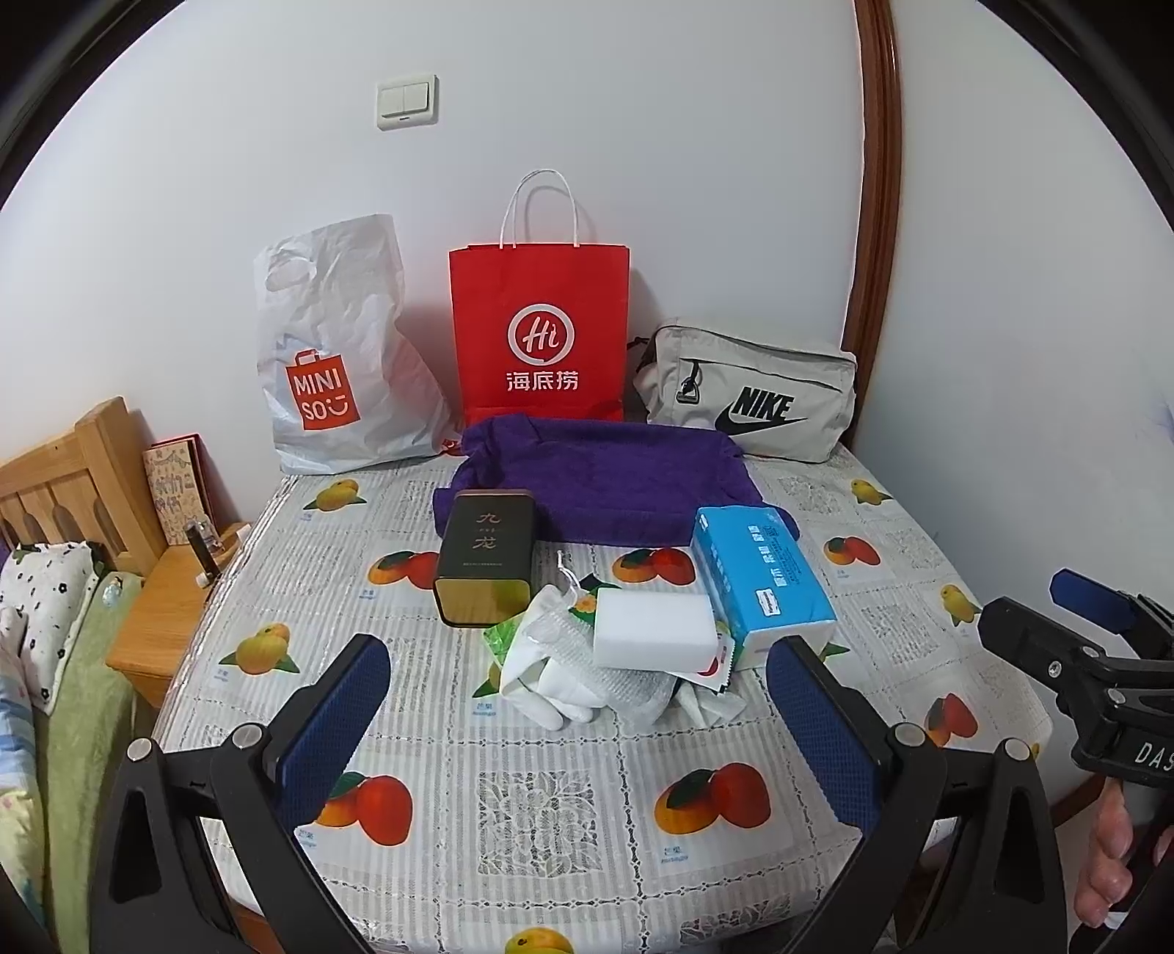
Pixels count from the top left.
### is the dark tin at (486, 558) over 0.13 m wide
No

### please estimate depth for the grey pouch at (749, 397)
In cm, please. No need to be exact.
59 cm

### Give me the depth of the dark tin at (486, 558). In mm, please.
357 mm

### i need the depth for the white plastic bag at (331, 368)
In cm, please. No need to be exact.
44 cm

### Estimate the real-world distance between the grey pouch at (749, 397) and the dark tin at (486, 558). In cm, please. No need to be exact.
44 cm

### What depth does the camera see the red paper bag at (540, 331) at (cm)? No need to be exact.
55 cm

